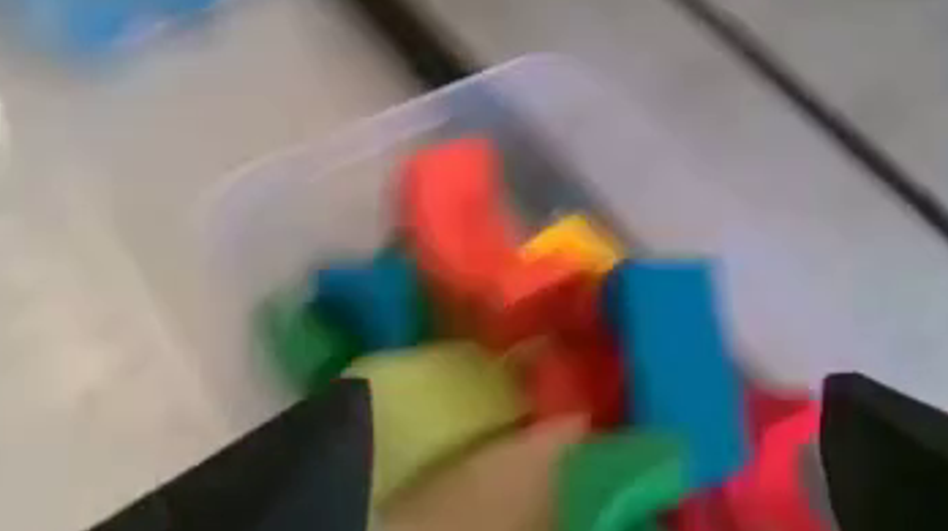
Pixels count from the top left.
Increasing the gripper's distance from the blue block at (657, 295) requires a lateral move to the left.
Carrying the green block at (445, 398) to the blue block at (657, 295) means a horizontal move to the right in the frame.
